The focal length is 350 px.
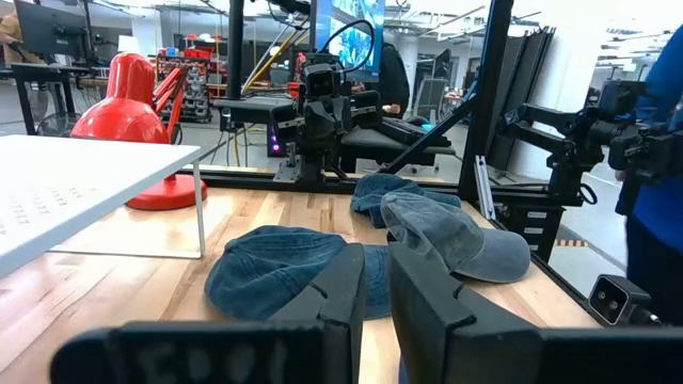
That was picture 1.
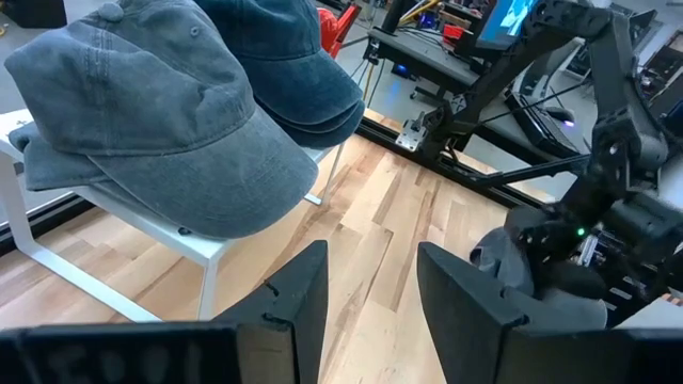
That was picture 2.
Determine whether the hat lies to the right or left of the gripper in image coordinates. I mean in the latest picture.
left
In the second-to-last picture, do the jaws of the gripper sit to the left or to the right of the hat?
left
